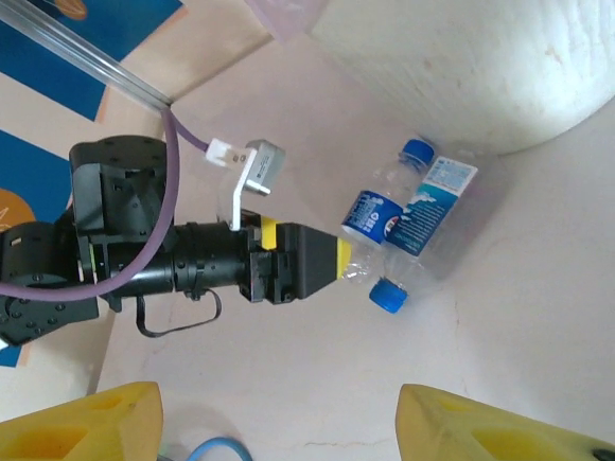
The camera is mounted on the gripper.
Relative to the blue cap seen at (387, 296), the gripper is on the left.
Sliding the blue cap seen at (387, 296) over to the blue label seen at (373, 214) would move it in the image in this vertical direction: up.
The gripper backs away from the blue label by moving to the left.
